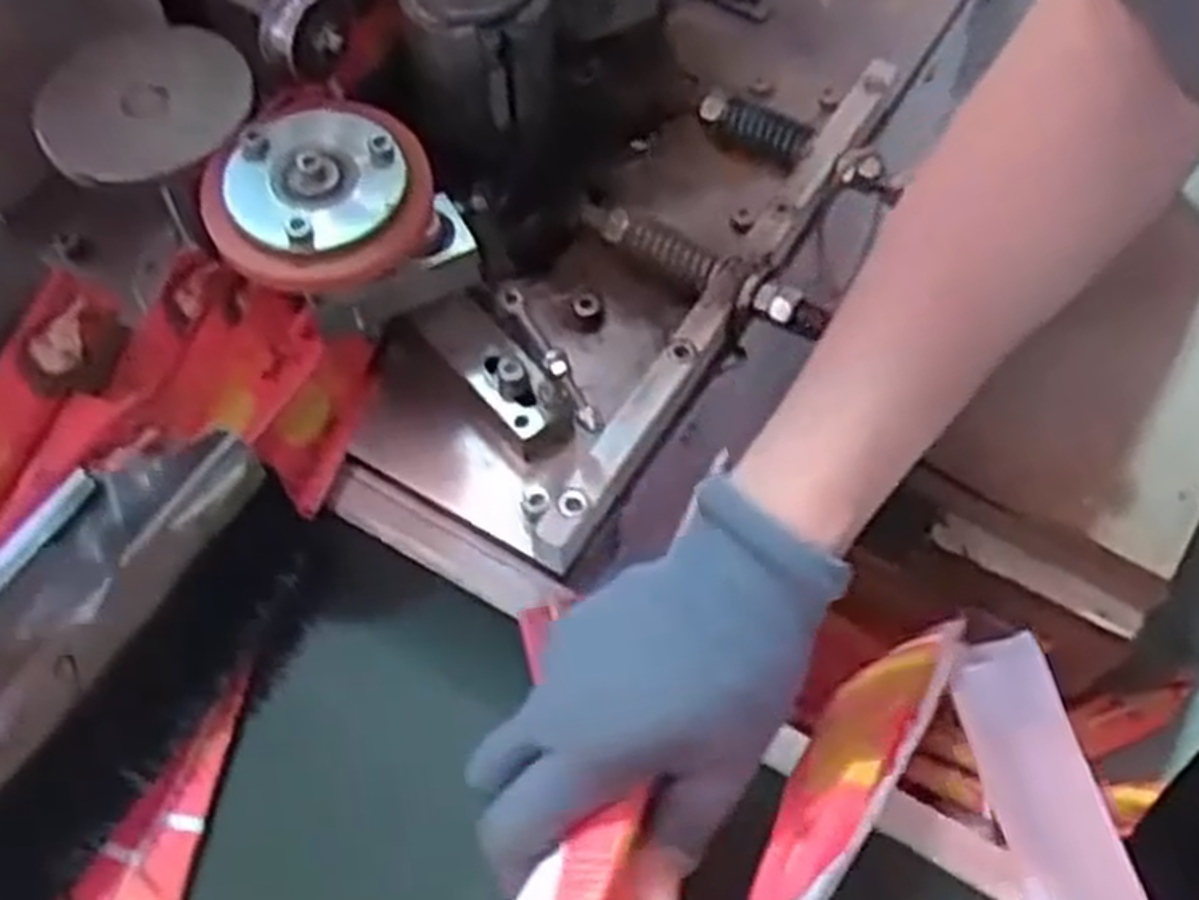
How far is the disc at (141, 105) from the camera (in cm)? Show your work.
Endpoints: (32, 106), (252, 106)
Physical span ≈ 8.8 cm
Span in the image = 252 - 32 = 220 px
Focal length ≈ 1190 px
Depth = focal length · physical span / span in the image = 1190 · 8.8 / 220 = 47.6 cm
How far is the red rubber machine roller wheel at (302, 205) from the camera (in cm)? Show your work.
Endpoints: (198, 195), (435, 195)
Physical span ≈ 9.0 cm
Span in the image = 435 - 198 = 237 px
Depth = focal length · physical span / span in the image = 1190 · 9.0 / 237 = 45.2 cm
